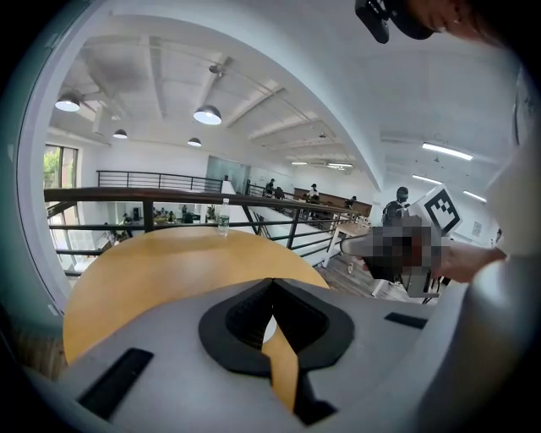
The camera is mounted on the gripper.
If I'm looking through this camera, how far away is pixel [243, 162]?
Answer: around 6.66 meters
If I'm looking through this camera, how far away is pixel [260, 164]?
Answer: around 7.28 meters
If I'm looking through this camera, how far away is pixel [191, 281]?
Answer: around 0.37 meters
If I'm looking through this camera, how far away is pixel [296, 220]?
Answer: around 1.45 meters
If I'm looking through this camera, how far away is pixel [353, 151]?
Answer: around 2.10 meters
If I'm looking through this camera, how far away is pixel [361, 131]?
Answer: around 1.98 meters
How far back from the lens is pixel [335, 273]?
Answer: around 1.84 meters
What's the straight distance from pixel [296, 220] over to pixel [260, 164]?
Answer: around 6.66 meters
